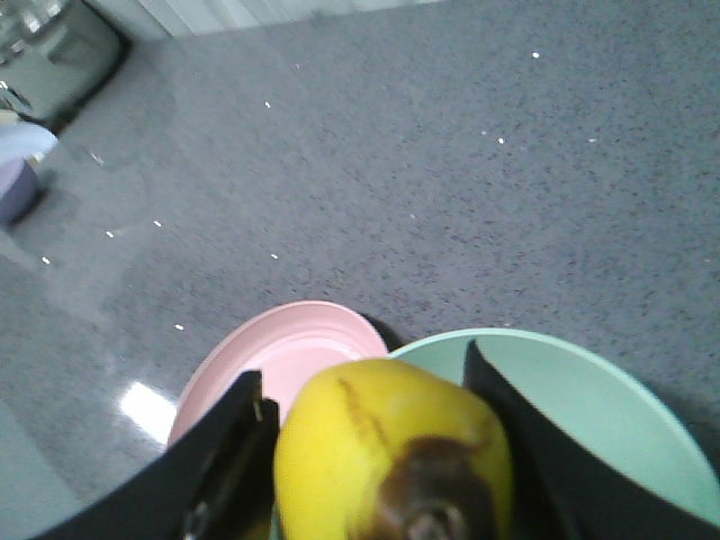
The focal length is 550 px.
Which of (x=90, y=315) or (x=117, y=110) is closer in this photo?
(x=90, y=315)

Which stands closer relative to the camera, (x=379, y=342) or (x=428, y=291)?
(x=379, y=342)

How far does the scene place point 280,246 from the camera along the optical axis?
533 millimetres

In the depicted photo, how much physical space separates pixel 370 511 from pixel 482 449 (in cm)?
2.0

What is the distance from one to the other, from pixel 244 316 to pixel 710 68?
0.421 m

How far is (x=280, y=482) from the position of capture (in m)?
0.073

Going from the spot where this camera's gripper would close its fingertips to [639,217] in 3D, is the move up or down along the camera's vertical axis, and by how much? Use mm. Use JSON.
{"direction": "up", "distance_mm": 58}

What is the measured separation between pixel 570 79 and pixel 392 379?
1.487 ft

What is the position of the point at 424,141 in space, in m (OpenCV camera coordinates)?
(0.064, -0.108, 0.518)

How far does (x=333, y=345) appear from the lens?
0.425 m

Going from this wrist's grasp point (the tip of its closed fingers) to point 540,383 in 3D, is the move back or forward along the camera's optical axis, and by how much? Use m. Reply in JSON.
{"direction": "forward", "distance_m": 0.158}

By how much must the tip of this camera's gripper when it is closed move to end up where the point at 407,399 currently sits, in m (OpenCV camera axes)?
(0.005, -0.010, -0.030)

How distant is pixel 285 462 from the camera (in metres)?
0.081

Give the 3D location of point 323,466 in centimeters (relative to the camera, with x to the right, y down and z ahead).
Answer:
(-0.5, 2.9, 7.8)

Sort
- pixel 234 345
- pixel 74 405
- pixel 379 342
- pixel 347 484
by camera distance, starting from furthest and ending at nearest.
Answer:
1. pixel 74 405
2. pixel 234 345
3. pixel 379 342
4. pixel 347 484

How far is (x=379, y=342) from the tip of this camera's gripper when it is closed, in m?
0.263

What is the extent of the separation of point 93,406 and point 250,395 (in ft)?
1.678

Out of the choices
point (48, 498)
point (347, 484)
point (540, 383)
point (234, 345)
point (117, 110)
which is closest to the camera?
point (347, 484)

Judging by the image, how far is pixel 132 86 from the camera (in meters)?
0.961

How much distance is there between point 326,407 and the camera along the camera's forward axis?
0.088 m

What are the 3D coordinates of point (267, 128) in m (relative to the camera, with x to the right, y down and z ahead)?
(-0.107, -0.153, 0.664)

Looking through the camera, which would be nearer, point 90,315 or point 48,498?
point 48,498

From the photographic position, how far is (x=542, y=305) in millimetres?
371

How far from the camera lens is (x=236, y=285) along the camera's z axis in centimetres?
53.4

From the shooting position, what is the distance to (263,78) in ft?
2.425

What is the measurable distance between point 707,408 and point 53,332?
2.085 ft

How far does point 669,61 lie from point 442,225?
0.704 ft
